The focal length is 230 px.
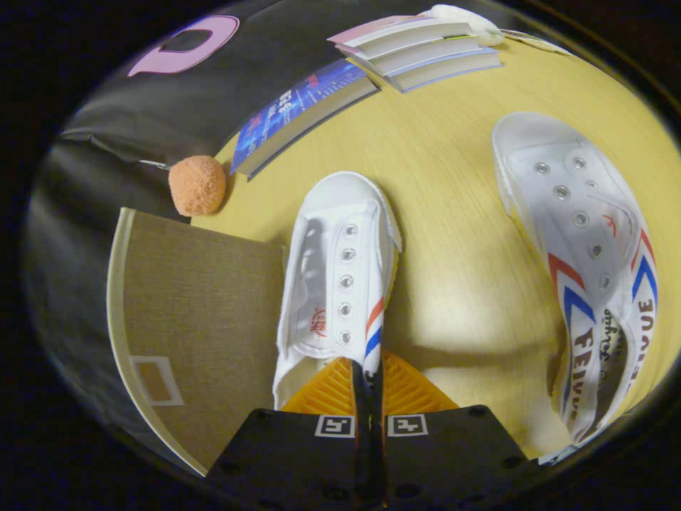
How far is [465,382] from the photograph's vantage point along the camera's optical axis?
11.4cm

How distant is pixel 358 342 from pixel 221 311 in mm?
106

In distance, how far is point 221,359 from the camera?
0.140m

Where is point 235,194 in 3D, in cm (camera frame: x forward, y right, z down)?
(38.2, -19.5, -12.8)

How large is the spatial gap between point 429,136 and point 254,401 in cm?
30.4

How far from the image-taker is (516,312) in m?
0.107

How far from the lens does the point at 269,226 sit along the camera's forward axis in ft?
0.920

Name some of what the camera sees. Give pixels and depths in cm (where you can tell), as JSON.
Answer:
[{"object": "white canvas shoe", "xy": [336, 284], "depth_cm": 15.0}, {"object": "brown fabric storage box", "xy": [194, 312], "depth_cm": 13.7}, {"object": "blue book", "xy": [300, 113], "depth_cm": 25.6}, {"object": "white cloth", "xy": [460, 18]}, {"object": "yellow table", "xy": [464, 177], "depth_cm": 15.0}, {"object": "orange fuzzy ball", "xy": [196, 187], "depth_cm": 34.1}]

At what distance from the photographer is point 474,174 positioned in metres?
0.145

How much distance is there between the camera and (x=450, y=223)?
14.9 cm

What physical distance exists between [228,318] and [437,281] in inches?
6.16

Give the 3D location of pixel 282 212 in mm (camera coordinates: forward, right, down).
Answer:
(271, -70, -59)

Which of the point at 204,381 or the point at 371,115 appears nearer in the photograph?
the point at 204,381

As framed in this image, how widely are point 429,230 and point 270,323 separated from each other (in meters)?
0.159

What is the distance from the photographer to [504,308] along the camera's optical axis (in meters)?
0.113

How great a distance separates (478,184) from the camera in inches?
5.58

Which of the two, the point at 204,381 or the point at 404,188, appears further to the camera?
the point at 404,188

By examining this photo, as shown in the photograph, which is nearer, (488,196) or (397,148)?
(488,196)
